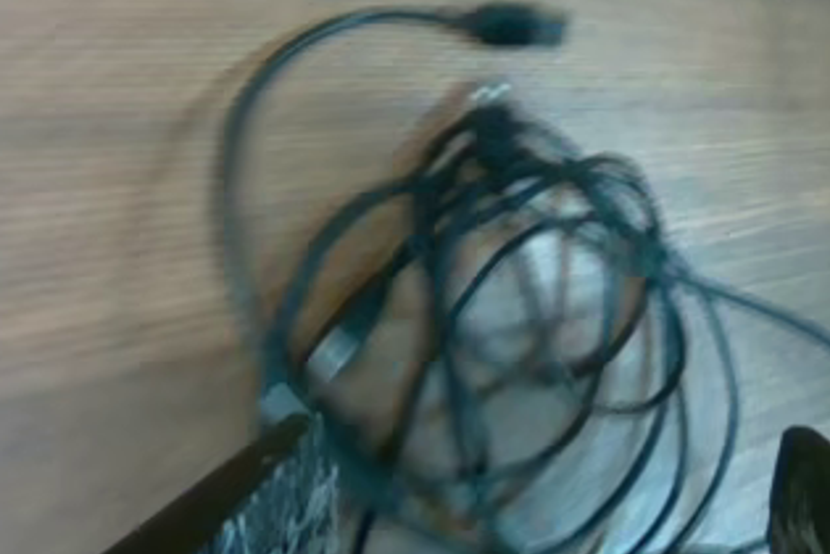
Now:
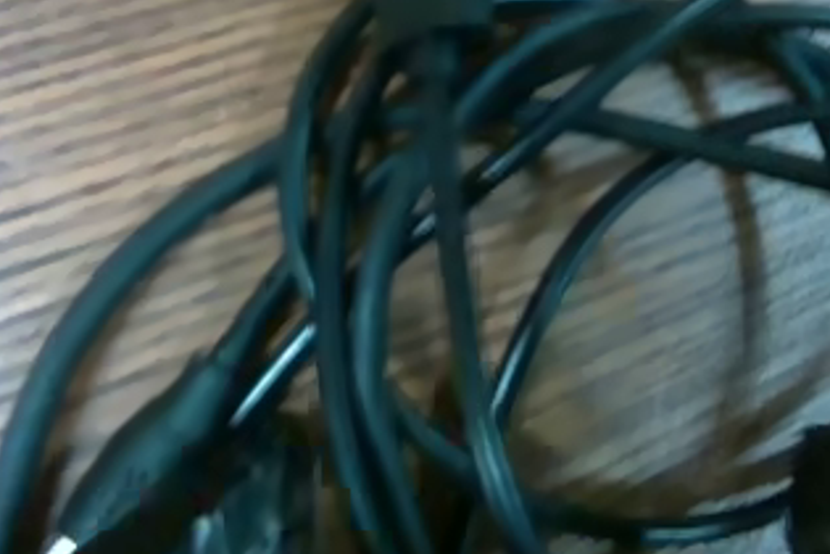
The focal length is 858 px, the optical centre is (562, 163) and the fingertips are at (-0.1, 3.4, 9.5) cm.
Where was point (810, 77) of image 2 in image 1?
[600, 206]
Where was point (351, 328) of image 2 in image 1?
[440, 260]
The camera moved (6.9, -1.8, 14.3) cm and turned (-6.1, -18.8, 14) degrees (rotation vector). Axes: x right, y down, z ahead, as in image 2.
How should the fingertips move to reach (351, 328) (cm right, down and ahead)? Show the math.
Same point in image 1: (440, 260)
Lens distortion: small
With the camera's turn undone = (440, 260) rotated by (6.1, 18.8, -14) degrees = (738, 161)
Parallax in x = 738 - 351 = 387 px
Pixels from centre = 738 - 562 = 176 px
Depth = (focal length * move right - pixels from centre * move ahead) / parallax = (858 * 6.9 - 176 * 14.3) / 387 = (5920.2 - 2516.8) / 387 = 3403.4 / 387 = 8.8 cm
Right of the camera = (x - centre x) * depth / focal length = (351 - 562) * 8.8 / 858 = -2.2 cm
Down from the camera = (y - centre y) * depth / focal length = (328 - 163) * 8.8 / 858 = 1.7 cm
From the fingertips = (right, down, depth) - fingertips = (-2.2, 1.7, 8.8) - (-0.1, 3.4, 9.5) = (-2.1, -1.7, -0.7) cm
Would the fingertips close on that exact spot? no
